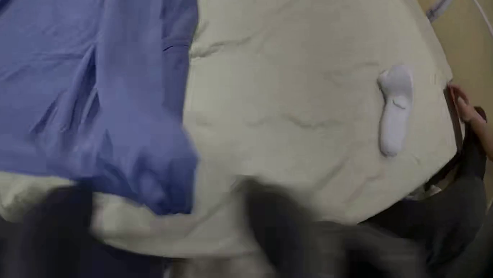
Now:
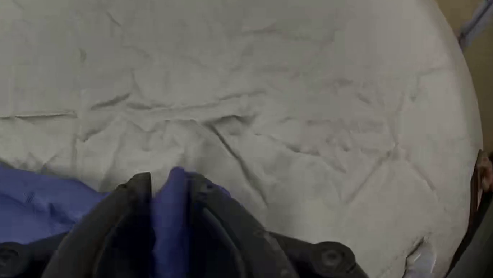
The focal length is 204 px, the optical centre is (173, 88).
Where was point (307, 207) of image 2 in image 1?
out of view
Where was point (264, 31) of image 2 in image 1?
out of view
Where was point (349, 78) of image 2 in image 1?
out of view
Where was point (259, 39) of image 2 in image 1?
out of view
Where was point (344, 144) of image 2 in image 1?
out of view
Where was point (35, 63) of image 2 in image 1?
out of view
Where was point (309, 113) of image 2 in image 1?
out of view
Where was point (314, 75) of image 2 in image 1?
out of view
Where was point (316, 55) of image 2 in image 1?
out of view
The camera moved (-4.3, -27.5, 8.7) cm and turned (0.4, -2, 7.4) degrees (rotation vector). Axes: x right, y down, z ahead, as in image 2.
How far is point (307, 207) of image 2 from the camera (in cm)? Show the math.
In image 1: out of view, so can't triangulate
Depth by eye ~ 15.9 cm
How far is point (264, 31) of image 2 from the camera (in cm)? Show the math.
In image 1: out of view, so can't triangulate
Depth by eye ~ 24.5 cm
